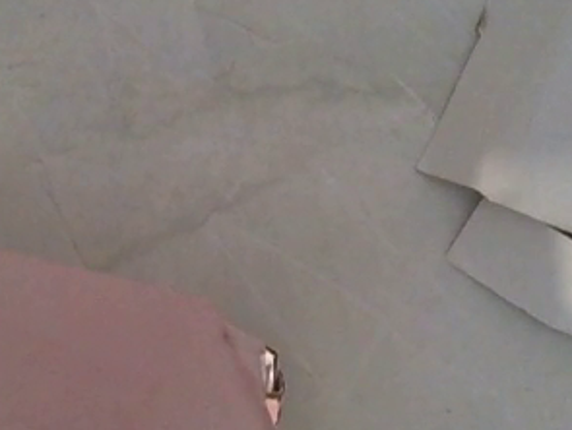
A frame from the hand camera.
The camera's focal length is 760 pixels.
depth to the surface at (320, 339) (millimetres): 227
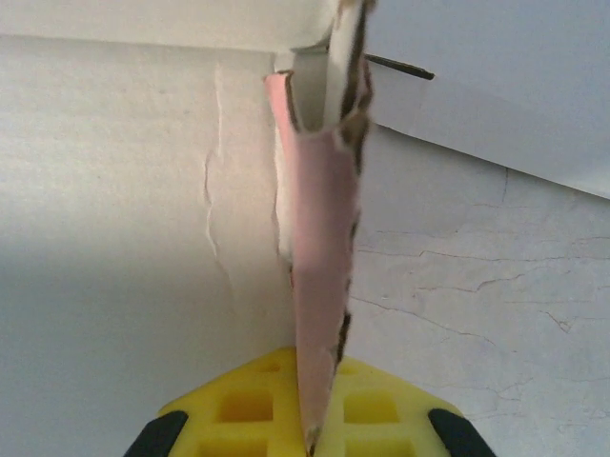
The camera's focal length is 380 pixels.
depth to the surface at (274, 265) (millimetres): 151
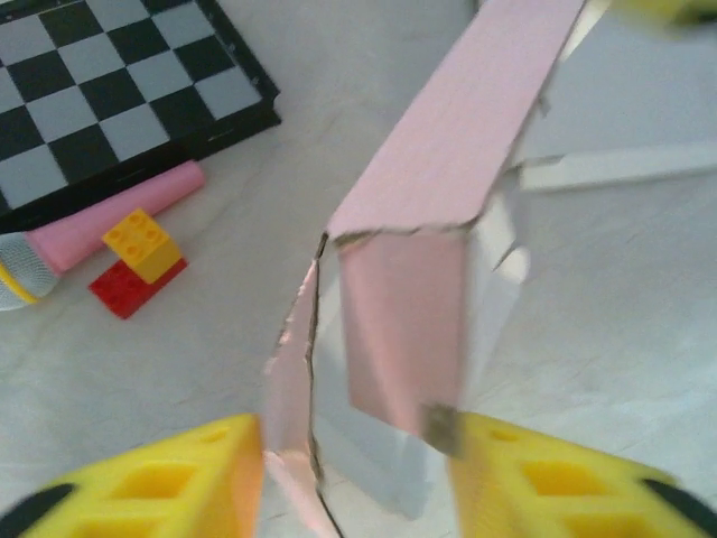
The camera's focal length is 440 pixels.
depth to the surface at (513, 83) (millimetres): 69
